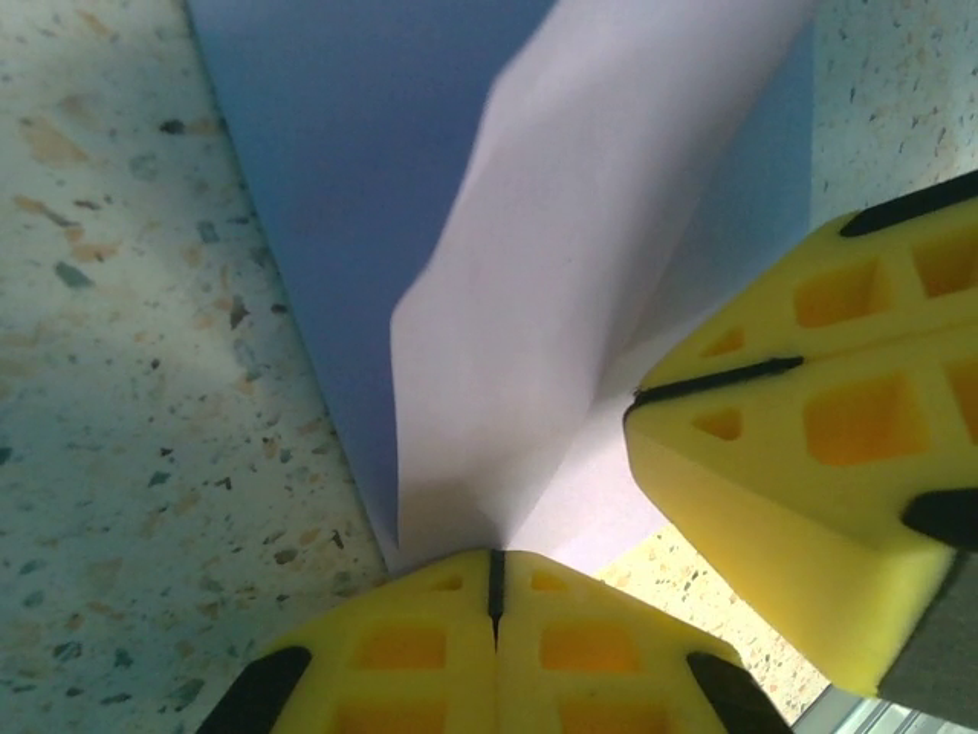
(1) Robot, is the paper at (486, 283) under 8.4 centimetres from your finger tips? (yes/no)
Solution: Yes
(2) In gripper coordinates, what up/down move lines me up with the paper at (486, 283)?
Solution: Up: 4.7 centimetres
